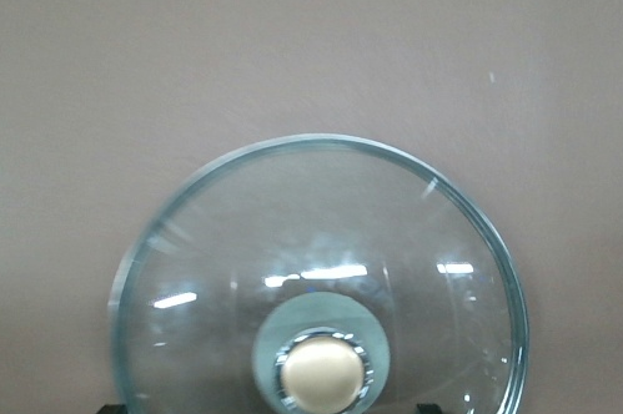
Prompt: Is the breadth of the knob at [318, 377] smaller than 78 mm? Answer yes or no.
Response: yes

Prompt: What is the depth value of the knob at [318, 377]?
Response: approximately 8.7 in

